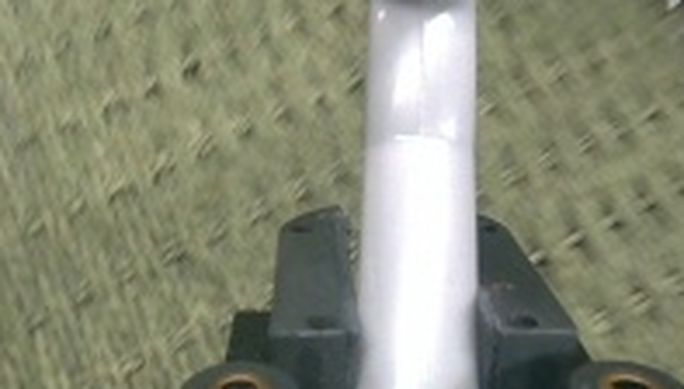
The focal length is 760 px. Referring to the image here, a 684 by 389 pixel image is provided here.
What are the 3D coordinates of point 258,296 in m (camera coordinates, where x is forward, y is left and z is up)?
(0.200, 0.022, -0.027)

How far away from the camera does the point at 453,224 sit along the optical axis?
0.306ft

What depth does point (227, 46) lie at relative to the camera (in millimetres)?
230

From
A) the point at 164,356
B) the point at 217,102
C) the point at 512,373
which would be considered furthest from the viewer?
the point at 217,102

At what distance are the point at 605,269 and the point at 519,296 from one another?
12.8 centimetres

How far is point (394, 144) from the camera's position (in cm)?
10.0

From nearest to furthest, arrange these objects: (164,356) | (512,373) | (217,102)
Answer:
1. (512,373)
2. (164,356)
3. (217,102)

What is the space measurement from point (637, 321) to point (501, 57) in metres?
0.086

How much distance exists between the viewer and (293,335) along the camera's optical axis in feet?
0.266

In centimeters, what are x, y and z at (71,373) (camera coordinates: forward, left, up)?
(19.1, 7.0, -4.6)

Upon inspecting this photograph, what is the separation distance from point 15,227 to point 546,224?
14.7cm

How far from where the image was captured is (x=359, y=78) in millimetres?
227

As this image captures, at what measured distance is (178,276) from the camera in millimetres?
202

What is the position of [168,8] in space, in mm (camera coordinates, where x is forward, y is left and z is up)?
(235, 54, 58)

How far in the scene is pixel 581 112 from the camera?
0.728ft

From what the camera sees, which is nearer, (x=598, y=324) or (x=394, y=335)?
(x=394, y=335)

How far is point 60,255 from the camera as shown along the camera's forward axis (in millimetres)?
204

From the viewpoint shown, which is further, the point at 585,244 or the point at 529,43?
the point at 529,43

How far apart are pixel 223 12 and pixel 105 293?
9.4cm

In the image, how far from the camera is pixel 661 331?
19.8cm

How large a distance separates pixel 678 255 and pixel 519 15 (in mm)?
86

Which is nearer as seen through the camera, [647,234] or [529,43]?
[647,234]

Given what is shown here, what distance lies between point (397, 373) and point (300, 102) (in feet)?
0.488
